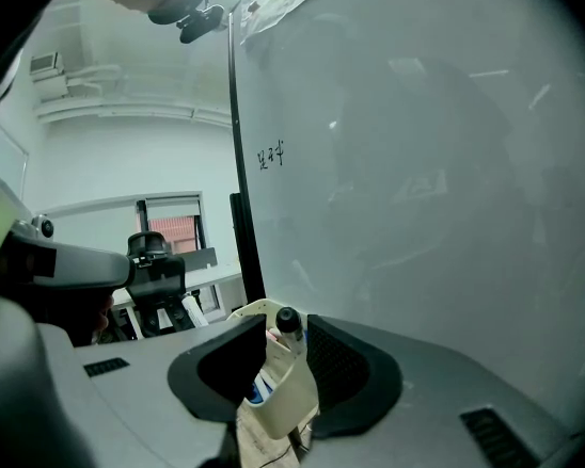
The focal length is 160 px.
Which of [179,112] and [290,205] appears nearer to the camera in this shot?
[290,205]

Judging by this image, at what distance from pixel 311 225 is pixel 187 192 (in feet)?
7.766

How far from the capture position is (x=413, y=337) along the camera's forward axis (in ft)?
0.314

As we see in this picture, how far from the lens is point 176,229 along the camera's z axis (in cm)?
192.7

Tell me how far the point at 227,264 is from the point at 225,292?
459 mm

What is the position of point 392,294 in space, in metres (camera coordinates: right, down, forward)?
(0.077, 0.046, 0.108)

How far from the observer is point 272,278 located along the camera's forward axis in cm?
20.7

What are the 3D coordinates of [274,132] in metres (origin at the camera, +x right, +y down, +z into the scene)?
(-0.019, -0.116, 0.166)

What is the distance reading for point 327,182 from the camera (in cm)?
13.4

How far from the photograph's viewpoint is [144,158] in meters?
1.515

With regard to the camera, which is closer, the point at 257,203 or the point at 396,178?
the point at 396,178

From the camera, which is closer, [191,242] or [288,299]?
[288,299]

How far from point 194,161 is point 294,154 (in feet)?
8.199

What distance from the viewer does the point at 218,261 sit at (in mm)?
2134

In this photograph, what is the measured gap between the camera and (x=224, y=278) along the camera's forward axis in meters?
1.479

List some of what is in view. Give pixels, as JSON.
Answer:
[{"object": "whiteboard marker", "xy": [288, 335]}, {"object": "cream holder", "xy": [286, 404]}]

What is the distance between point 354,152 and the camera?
114mm

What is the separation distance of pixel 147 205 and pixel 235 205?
2322 mm
